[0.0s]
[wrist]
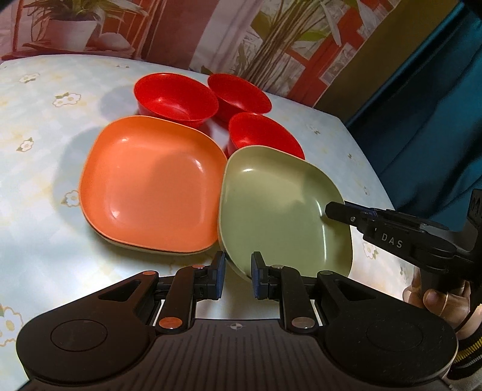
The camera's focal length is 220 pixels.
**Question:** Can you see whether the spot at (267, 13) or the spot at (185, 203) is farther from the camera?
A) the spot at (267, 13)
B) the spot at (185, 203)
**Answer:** A

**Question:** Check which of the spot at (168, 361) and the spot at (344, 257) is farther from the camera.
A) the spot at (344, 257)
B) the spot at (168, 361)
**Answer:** A

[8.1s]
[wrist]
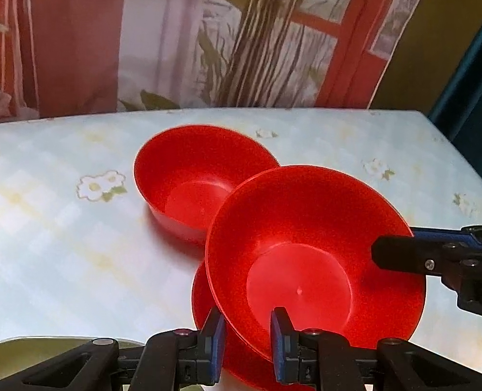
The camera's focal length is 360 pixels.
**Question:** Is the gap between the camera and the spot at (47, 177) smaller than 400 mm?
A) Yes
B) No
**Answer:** A

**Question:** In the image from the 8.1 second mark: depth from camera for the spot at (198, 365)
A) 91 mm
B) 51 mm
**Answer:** A

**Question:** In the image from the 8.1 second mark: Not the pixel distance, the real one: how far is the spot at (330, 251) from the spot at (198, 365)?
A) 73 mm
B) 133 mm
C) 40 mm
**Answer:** B

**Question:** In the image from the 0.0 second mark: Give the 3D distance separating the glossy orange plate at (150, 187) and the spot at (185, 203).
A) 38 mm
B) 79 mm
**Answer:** A

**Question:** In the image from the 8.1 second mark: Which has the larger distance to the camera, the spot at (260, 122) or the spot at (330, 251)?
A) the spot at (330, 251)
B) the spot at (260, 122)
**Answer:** B

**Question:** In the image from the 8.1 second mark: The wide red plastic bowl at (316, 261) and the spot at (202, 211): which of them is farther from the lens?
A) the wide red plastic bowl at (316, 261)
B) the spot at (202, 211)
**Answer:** B

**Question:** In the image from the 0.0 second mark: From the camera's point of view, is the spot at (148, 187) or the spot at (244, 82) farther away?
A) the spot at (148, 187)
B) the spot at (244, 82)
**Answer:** B

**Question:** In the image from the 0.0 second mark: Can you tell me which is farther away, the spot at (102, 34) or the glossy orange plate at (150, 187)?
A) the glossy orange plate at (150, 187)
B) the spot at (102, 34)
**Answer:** B

